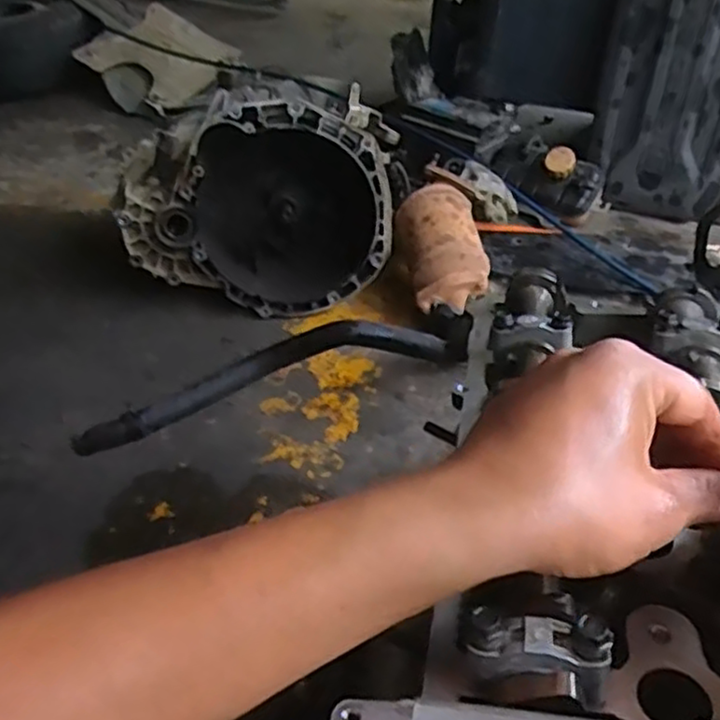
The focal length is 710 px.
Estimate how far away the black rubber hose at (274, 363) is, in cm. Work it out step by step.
Opposite edges: (69, 441), (445, 341)
True size ≈ 34.0 cm
Size in the image = sqrt((445 - 69)^2 + (441 - 341)^2) = 389 px
Depth = focal length * true size / size in the image = 710 * 34.0 / 389 = 62.1 cm
